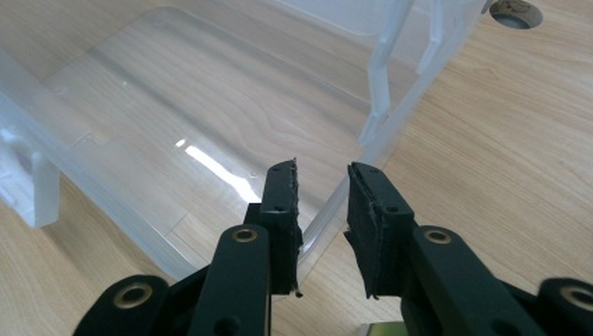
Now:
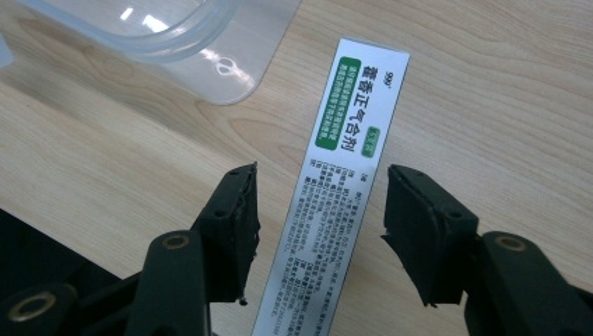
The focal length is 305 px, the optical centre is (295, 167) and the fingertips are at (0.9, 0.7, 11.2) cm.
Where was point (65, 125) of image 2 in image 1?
[64, 278]
